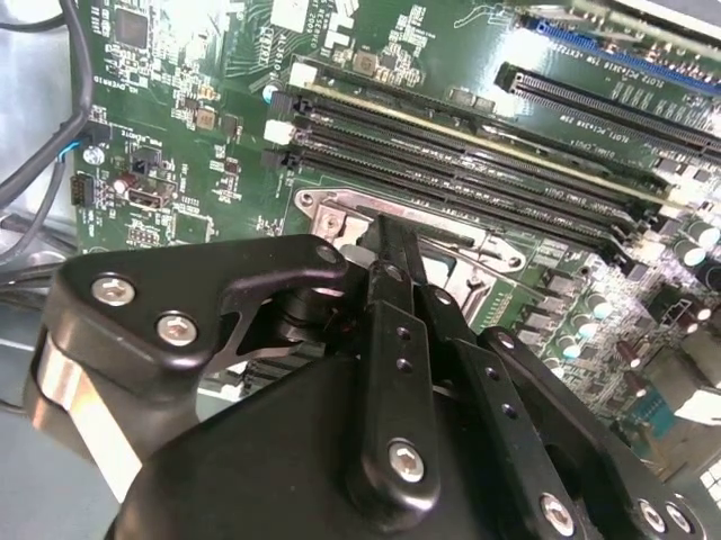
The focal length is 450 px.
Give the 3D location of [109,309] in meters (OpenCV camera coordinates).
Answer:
(-0.037, 0.006, 0.067)

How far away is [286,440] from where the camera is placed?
0.217 feet

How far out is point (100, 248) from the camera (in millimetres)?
207

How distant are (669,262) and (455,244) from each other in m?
0.097

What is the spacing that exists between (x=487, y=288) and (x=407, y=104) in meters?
0.089

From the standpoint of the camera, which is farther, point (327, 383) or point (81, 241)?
point (81, 241)

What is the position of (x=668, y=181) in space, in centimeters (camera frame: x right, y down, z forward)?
(11.6, -3.2, 16.5)

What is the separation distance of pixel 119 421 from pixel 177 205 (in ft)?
0.478

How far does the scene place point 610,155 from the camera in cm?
17.3

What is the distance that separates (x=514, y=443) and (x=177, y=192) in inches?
6.58

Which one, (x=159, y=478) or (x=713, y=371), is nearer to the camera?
(x=159, y=478)

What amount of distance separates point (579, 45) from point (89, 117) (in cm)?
18.5

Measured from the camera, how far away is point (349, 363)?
0.088 metres

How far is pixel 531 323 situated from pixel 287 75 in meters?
0.151

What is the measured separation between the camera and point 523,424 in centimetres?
8.2

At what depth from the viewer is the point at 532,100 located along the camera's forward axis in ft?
0.536

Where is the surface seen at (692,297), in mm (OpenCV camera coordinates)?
(149, 13, 197)

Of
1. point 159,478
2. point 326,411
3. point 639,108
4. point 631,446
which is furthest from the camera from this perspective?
point 631,446

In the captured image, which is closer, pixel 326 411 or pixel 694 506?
pixel 326 411

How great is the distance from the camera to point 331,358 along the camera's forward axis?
8.7 centimetres

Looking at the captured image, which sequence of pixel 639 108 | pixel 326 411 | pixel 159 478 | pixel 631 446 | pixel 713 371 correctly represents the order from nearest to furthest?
pixel 159 478 < pixel 326 411 < pixel 639 108 < pixel 713 371 < pixel 631 446

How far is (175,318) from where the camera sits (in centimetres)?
7.1

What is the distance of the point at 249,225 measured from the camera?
19.6 cm
